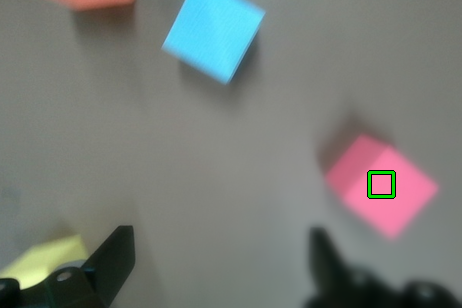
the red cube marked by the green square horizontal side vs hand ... right
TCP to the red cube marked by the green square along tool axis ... 9.0 cm
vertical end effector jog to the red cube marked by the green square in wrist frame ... 0.9 cm up
